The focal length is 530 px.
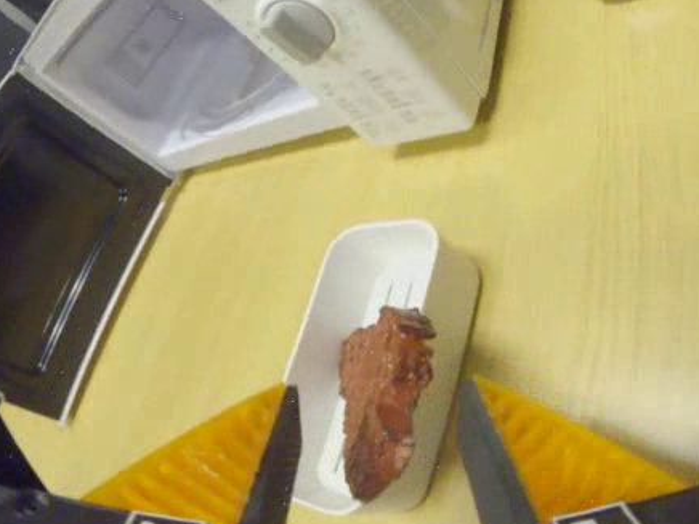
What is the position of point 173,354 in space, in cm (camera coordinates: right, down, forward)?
(-14.3, 9.0, 39.8)

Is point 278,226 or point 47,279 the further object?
point 47,279

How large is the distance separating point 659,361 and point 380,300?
0.14m

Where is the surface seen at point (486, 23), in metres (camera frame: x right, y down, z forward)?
(0.089, -0.171, 0.285)

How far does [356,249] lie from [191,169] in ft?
1.25

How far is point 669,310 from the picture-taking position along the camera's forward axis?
0.17 meters

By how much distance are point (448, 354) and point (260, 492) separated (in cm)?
13.1

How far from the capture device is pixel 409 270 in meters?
0.25

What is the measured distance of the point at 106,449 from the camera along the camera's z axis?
398mm

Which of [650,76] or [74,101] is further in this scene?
[74,101]

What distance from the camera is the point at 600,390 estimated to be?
0.18m

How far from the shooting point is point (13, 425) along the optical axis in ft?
2.03

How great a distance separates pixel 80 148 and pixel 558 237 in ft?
1.62

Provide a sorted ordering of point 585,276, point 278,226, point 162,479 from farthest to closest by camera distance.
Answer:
1. point 278,226
2. point 585,276
3. point 162,479

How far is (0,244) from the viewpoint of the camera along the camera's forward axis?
0.44 m

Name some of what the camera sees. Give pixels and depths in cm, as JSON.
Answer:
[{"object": "white rectangular tray", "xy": [390, 271], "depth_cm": 26.2}]

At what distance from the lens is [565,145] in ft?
0.80

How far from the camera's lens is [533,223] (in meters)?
0.24
